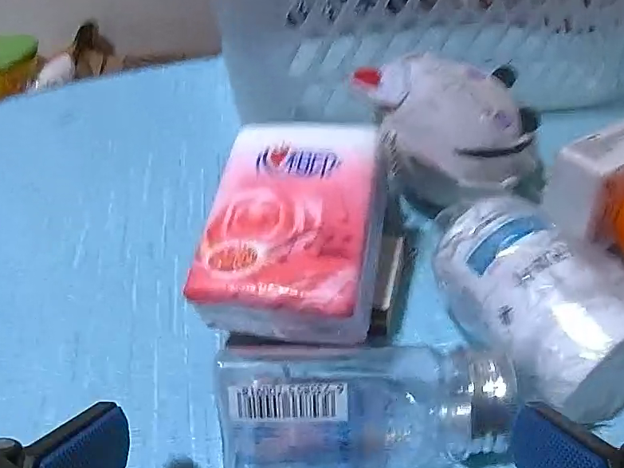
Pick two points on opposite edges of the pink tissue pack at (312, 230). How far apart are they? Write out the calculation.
Actual size ≈ 5.6 cm
Edges: (209, 217), (379, 240)
Apparent size = √((379 - 209)² + (240 - 217)²) = 172 px
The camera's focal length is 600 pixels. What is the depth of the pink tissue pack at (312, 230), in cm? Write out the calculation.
Distance = focal length × actual size / apparent size = 600 × 5.6 / 172 = 19.5 cm
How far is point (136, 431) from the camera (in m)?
0.182
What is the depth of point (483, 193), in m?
0.230
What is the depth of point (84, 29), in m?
0.983
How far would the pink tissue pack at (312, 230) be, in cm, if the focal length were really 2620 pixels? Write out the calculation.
Distance = focal length × actual size / apparent size = 2620 × 5.6 / 172 = 85.3 cm
